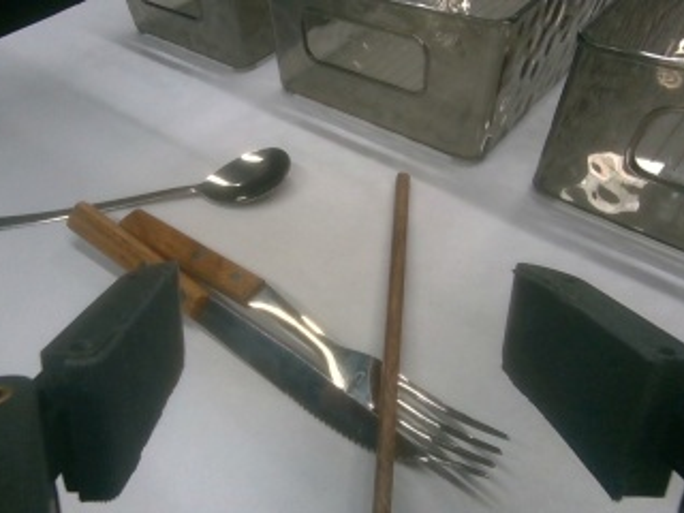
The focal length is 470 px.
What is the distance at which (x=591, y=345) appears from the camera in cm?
8.2

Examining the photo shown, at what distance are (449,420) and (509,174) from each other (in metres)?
0.14

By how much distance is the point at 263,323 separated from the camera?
188 millimetres

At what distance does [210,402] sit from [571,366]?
13.4 centimetres

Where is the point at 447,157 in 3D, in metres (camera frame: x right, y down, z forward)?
(0.058, -0.055, 0.264)

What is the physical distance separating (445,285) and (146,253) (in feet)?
0.45

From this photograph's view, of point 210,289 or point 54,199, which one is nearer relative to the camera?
point 210,289

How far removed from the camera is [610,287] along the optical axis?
0.20 metres

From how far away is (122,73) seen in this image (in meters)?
0.35

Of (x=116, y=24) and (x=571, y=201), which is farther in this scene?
(x=116, y=24)

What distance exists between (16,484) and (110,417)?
2.0 cm

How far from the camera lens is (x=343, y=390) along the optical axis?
0.17 m

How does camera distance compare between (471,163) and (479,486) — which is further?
(471,163)

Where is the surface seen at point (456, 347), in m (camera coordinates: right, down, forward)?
(0.045, 0.036, 0.189)

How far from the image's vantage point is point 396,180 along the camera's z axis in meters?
0.25

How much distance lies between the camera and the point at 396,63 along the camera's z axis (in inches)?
9.56

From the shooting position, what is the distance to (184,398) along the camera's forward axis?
178 millimetres

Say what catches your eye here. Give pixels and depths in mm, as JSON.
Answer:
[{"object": "fork tines", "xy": [445, 426], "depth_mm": 167}]
